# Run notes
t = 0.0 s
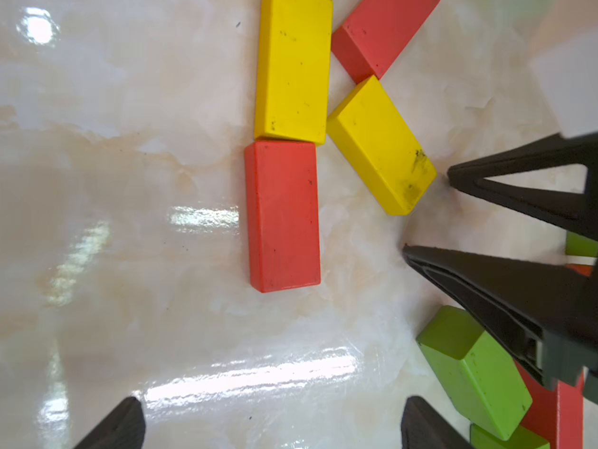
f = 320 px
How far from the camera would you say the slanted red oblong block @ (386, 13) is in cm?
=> 15 centimeters
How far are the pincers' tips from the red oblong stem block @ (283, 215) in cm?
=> 7 centimeters
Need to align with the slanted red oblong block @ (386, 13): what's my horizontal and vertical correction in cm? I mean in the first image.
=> right by 5 centimeters / up by 11 centimeters
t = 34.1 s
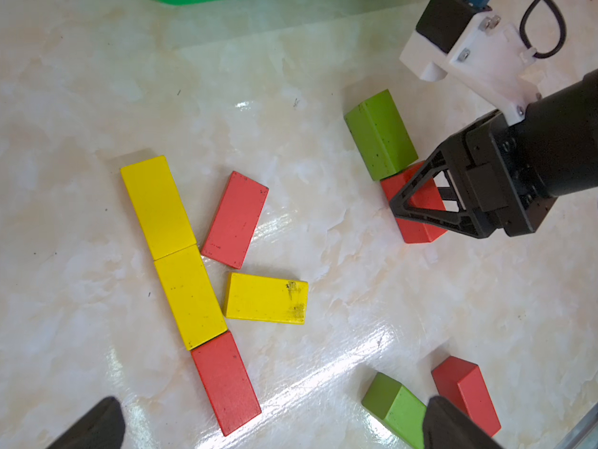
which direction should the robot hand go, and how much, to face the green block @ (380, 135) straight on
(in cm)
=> right by 8 centimeters / up by 4 centimeters
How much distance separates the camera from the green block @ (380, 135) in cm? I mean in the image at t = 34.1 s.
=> 26 centimeters
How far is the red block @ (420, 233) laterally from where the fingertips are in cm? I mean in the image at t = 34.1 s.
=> right by 12 centimeters
